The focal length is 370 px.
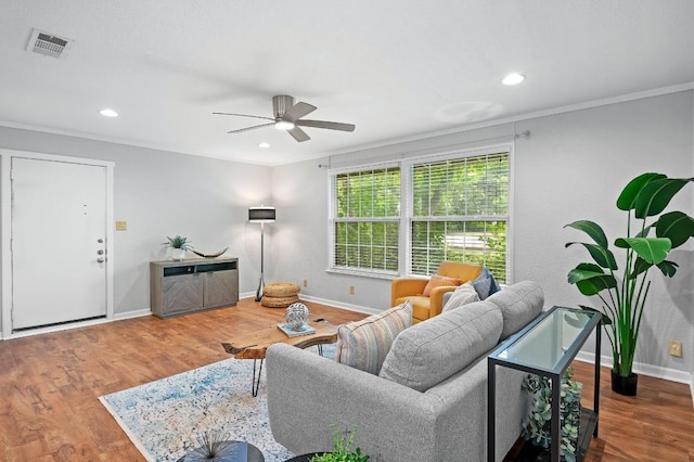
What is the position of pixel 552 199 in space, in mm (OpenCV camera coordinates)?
(2098, -327, 3729)

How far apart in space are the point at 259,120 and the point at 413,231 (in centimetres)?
242

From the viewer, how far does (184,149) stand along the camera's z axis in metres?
5.64

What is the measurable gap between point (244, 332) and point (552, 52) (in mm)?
4128

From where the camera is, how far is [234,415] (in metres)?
2.50

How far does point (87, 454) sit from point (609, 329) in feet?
13.6

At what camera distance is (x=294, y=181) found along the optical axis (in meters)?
6.48

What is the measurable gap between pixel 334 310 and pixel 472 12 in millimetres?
4335

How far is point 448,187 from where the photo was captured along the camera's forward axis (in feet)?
15.0

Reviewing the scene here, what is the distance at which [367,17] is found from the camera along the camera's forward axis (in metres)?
2.08

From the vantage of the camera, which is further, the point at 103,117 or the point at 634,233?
the point at 103,117

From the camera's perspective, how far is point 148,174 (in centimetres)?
538

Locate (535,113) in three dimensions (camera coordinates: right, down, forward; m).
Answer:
(1.96, -1.22, 3.80)

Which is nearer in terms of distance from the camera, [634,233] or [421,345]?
[421,345]

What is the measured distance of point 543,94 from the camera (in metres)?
3.30

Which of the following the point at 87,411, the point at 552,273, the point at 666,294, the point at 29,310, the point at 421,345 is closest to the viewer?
the point at 421,345

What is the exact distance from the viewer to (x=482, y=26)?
7.14ft

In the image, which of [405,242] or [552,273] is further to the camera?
[405,242]

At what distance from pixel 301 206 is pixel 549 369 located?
533 cm

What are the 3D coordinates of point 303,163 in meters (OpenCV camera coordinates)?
(-0.76, -1.17, 6.32)

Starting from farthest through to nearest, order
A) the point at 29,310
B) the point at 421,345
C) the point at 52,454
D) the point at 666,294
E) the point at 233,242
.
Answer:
the point at 233,242, the point at 29,310, the point at 666,294, the point at 52,454, the point at 421,345

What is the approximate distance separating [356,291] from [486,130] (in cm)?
287

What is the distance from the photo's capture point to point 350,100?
3.48 m
